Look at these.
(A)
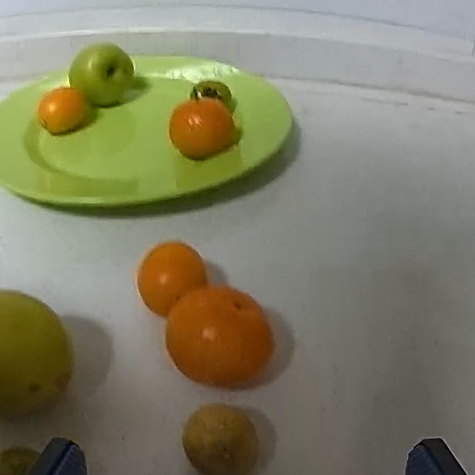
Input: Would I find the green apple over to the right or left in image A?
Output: left
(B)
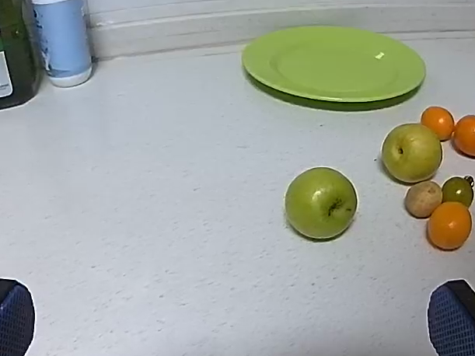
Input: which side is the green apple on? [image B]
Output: right
